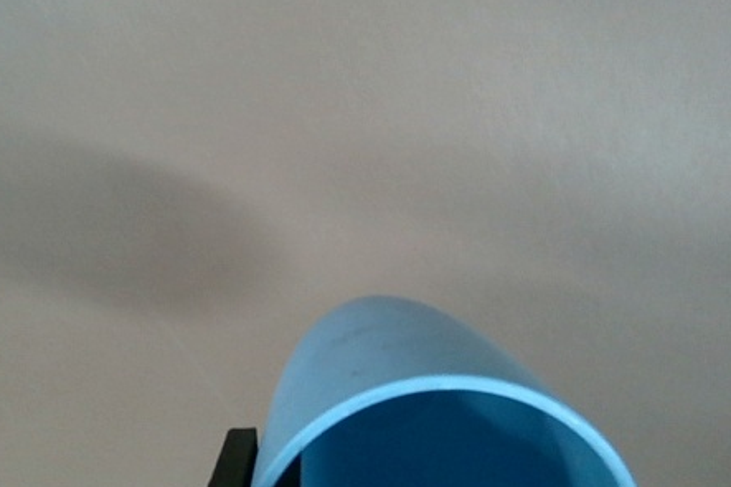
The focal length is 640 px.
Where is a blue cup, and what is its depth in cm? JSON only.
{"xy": [406, 416], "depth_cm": 21.8}
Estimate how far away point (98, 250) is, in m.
0.315
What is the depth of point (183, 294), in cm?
32.5
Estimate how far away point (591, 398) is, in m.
0.355
